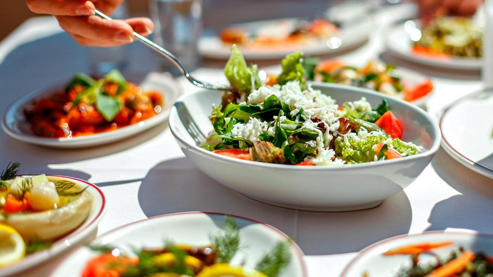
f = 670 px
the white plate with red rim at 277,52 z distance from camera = 0.923 m
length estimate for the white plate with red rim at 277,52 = 0.246 m
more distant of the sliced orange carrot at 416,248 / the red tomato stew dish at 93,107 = the red tomato stew dish
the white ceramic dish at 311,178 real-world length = 0.191 m
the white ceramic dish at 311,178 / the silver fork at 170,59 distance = 0.227 m
